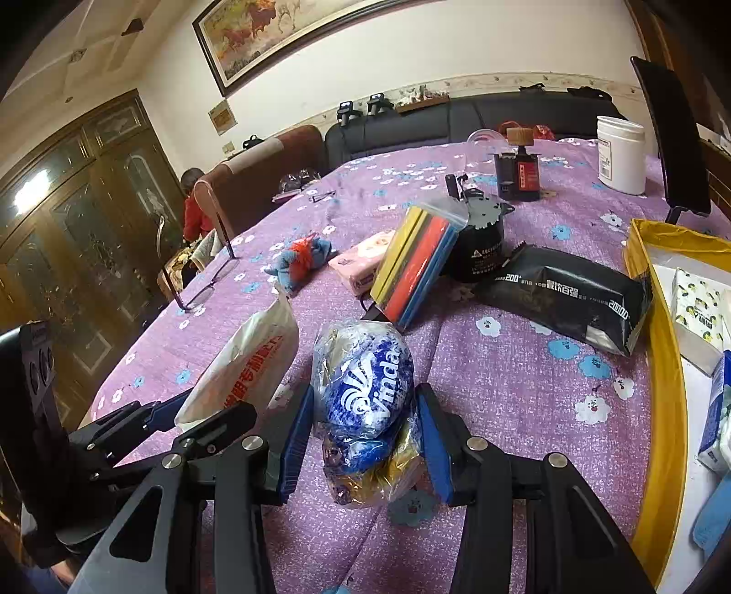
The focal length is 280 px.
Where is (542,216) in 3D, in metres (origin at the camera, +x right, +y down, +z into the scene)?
(0.201, -0.109, 0.248)

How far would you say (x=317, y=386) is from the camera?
0.384ft

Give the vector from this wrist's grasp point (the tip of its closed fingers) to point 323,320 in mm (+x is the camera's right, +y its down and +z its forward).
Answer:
(-34, -33, 116)

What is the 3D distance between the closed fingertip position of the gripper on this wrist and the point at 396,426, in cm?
3.0

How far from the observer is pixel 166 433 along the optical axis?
19.4 cm

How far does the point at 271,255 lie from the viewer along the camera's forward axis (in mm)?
396

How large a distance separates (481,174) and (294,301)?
0.354 m

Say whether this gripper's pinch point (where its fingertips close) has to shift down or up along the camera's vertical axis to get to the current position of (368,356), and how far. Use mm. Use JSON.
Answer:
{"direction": "up", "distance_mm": 20}

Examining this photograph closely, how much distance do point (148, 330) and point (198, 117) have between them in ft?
9.150

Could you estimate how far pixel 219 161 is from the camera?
2263 millimetres

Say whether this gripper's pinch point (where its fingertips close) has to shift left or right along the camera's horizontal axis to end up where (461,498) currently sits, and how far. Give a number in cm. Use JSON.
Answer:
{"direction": "right", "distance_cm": 2.6}

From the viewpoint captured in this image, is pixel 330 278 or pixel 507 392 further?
pixel 330 278

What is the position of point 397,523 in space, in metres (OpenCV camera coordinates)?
(0.018, 0.102, 0.109)

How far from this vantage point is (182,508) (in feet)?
0.162

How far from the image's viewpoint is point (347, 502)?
94 mm

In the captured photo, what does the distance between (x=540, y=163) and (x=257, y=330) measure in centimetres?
51.6

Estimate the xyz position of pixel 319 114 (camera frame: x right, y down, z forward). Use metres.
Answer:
(-0.296, -1.433, 1.612)

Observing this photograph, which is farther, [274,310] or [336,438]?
[274,310]

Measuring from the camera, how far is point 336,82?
138.2 centimetres

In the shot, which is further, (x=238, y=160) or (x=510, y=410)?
(x=238, y=160)

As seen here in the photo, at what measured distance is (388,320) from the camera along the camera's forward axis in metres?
0.192

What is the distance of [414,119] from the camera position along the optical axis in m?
1.218

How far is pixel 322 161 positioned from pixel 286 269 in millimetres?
1683

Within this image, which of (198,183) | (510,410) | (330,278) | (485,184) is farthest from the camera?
(198,183)

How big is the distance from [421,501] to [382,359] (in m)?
0.077

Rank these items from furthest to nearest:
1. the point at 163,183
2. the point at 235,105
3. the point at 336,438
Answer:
the point at 163,183
the point at 235,105
the point at 336,438

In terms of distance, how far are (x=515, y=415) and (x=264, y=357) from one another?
5.72 inches
